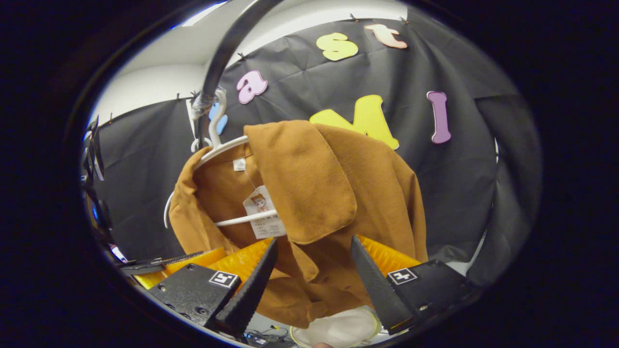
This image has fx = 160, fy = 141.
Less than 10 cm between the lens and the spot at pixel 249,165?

No

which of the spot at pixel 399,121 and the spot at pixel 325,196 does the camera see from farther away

The spot at pixel 399,121

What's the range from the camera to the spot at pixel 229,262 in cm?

About 8.6 cm

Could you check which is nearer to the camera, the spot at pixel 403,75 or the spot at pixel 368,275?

The spot at pixel 368,275

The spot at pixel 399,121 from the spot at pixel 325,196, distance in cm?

About 64.3 cm

